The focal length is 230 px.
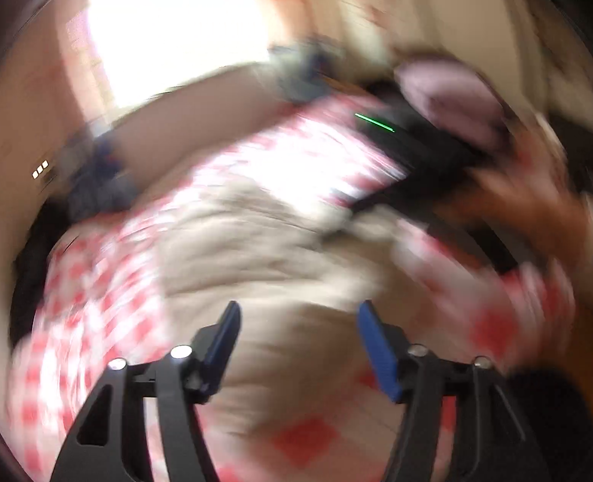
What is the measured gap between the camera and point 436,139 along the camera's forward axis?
0.397 ft

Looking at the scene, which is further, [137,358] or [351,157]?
[351,157]

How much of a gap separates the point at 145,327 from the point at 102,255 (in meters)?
0.455

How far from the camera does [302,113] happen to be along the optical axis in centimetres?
101.7

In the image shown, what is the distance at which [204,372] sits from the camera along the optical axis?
0.070 meters

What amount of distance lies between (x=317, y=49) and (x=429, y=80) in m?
0.949

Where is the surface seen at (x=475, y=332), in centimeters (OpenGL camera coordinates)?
(19.6, -9.8, -18.7)

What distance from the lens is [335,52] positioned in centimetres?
113.0

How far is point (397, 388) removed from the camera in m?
0.062

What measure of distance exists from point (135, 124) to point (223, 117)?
0.456 m

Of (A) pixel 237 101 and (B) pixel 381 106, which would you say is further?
(A) pixel 237 101

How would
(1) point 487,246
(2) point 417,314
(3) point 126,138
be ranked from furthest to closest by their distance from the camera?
(3) point 126,138
(2) point 417,314
(1) point 487,246

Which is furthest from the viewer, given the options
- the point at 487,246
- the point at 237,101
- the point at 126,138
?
the point at 237,101

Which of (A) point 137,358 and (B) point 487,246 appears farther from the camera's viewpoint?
(A) point 137,358

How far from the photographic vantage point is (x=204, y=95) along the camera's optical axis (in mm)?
953

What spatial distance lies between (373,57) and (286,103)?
2.300 ft

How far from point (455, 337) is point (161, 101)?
1298 millimetres

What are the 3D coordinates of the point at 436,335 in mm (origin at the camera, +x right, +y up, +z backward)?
(150, -100, -205)

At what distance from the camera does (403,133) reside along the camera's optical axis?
0.135 m

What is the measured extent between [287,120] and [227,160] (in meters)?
0.445

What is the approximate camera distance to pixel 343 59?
3.897 feet

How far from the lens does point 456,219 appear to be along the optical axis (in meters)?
0.135

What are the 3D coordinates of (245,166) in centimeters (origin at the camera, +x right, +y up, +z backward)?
(-18.6, 27.1, -81.2)
